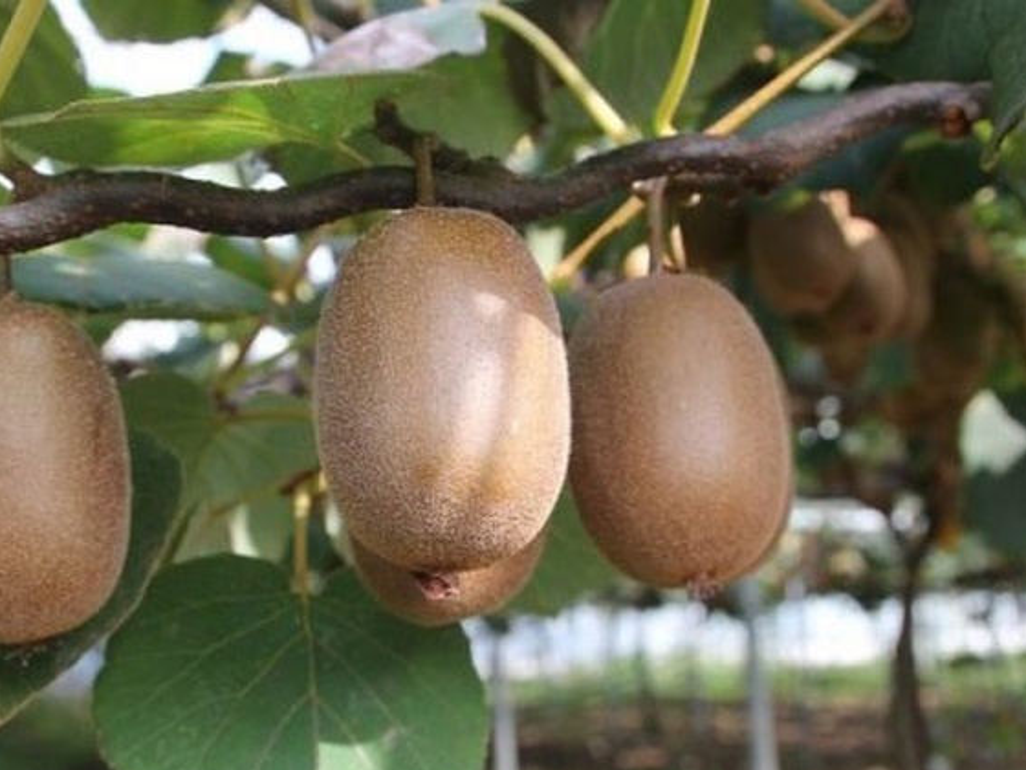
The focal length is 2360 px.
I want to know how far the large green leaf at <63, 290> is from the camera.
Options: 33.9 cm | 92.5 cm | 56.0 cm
56.0 cm

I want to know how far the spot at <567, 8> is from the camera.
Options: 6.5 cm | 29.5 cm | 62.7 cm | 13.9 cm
62.7 cm

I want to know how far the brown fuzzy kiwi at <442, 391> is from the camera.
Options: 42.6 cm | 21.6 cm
42.6 cm

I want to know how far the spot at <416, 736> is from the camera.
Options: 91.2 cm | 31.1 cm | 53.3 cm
53.3 cm

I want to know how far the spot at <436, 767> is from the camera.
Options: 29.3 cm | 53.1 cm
53.1 cm

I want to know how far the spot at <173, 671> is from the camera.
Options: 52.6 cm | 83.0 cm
52.6 cm

